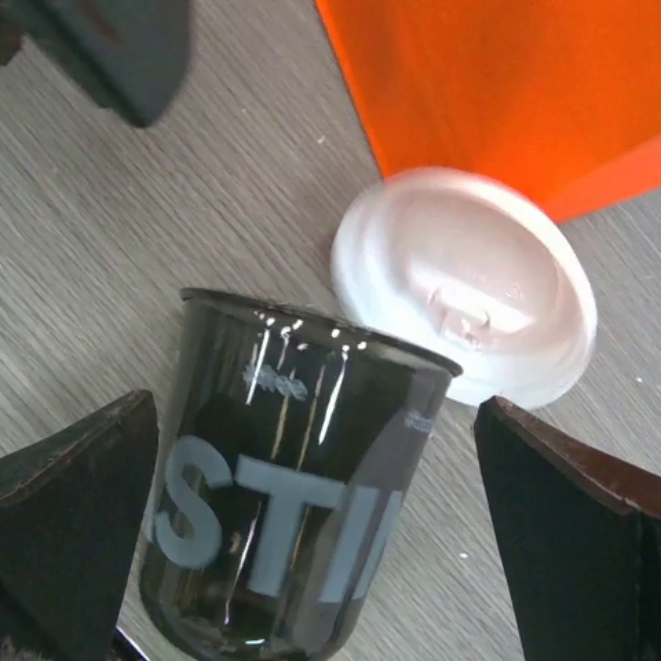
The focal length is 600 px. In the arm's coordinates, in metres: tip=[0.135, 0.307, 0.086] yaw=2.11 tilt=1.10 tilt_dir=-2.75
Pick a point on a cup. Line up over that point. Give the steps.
Cup: pixel (307, 398)
Spot straight below the gripper: (315, 410)
Gap right in the picture ≈ -0.006 m
Gap up in the picture ≈ 0.002 m
Picture right, in the arm's axes = (cos(yaw), sin(yaw)) = (cos(2.11), sin(2.11)) = (-0.513, 0.858)
Picture up, in the arm's axes = (-sin(yaw), cos(yaw)) = (-0.858, -0.513)
Move = gap right × picture right + gap up × picture up = -0.006 × (-0.513, 0.858) + 0.002 × (-0.858, -0.513) = (0.001, -0.006) m
Goal = tip + move = (0.135, 0.307) + (0.001, -0.006) = (0.136, 0.301) m
Length of the move = √(0.001² + (-0.006)²) = 0.006 m
Lined up before the move (within 0.02 m)? 0.006 < 0.02, so yes
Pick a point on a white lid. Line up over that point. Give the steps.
White lid: pixel (457, 274)
Spot straight below the gripper: (315, 410)
Gap right in the picture ≈ 0.056 m
Gap up in the picture ≈ 0.048 m
Picture right, in the arm's axes = (cos(yaw), sin(yaw)) = (cos(2.11), sin(2.11)) = (-0.513, 0.858)
Picture up, in the arm's axes = (-sin(yaw), cos(yaw)) = (-0.858, -0.513)
Move = gap right × picture right + gap up × picture up = 0.056 × (-0.513, 0.858) + 0.048 × (-0.858, -0.513) = (-0.070, 0.023) m
Goal = tip + move = (0.135, 0.307) + (-0.070, 0.023) = (0.065, 0.330) m
Length of the move = √((-0.070)² + 0.023²) = 0.074 m
Lined up before the move (within 0.02 m)? 0.074 ≥ 0.02, so no
